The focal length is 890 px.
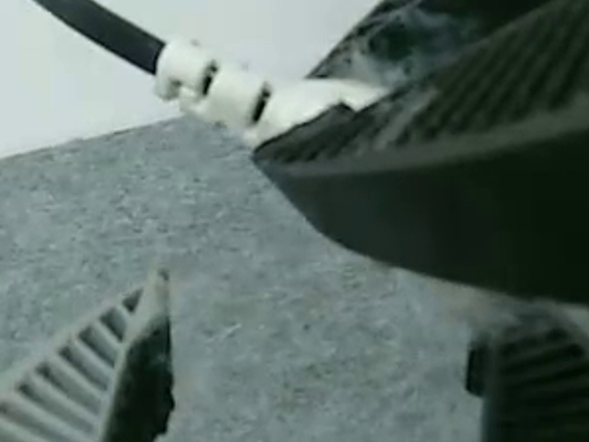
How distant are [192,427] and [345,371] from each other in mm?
63

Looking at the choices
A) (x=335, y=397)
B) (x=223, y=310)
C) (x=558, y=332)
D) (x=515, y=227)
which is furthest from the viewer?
(x=223, y=310)

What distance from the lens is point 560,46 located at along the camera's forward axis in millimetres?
70

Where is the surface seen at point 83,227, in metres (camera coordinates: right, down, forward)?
(-0.105, 0.003, 0.441)

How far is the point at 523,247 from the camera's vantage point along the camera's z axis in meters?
0.071

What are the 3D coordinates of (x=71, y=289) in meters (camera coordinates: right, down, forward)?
(-0.101, 0.031, 0.407)

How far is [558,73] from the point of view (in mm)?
67

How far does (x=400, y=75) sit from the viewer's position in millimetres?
112

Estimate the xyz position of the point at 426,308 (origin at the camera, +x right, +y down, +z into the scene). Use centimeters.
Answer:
(5.5, 3.6, 37.9)

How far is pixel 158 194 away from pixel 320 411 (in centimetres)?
16.4

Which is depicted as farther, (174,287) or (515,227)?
(174,287)

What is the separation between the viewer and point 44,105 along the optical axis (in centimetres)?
48.8

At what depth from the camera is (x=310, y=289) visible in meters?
0.394

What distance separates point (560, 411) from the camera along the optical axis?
9.9 centimetres

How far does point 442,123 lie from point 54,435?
0.170 ft

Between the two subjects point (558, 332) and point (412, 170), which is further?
point (558, 332)

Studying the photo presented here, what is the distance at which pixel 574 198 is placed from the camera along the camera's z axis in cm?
6.4

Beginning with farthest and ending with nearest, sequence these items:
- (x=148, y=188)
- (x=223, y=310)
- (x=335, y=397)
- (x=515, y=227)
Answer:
(x=148, y=188) > (x=223, y=310) > (x=335, y=397) > (x=515, y=227)

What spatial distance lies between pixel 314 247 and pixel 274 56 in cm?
15.1

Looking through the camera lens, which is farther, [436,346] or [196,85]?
[436,346]

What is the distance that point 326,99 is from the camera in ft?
0.349

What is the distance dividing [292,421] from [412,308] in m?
0.075

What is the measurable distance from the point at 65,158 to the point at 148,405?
40.0cm
